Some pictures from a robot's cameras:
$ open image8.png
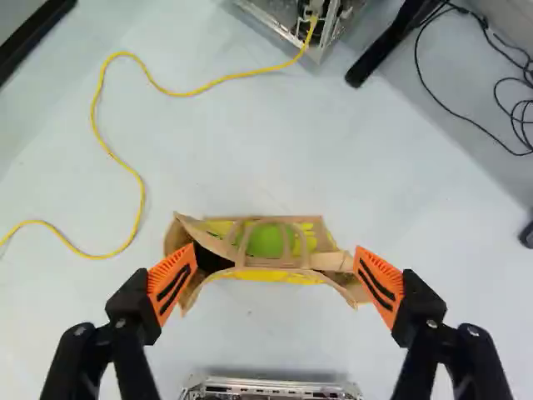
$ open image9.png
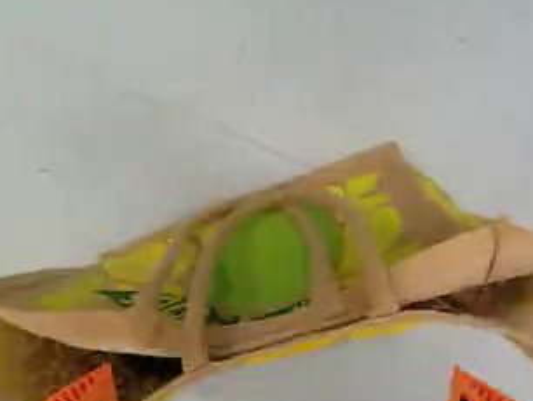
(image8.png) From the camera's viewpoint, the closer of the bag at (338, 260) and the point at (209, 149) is the bag at (338, 260).
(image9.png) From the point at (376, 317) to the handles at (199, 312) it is 135 mm.
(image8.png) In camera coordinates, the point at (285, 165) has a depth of 708 mm.
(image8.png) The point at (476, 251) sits 688 mm from the camera.
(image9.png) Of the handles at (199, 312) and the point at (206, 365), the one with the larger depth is the handles at (199, 312).
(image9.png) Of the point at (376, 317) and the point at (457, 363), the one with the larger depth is the point at (457, 363).
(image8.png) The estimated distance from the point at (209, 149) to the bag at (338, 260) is 568 mm.
